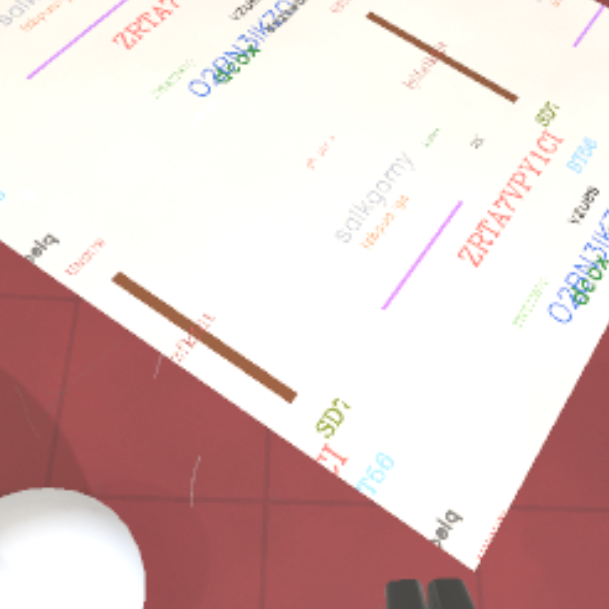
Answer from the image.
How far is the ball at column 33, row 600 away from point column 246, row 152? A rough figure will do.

15 cm or so.

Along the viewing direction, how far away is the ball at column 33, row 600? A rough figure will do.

That's 15 cm.

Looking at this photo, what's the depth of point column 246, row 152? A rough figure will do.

That's 26 cm.

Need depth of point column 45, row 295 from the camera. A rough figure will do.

Looks like 23 cm.

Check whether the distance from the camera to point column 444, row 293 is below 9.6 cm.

Nope

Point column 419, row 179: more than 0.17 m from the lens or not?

Yep

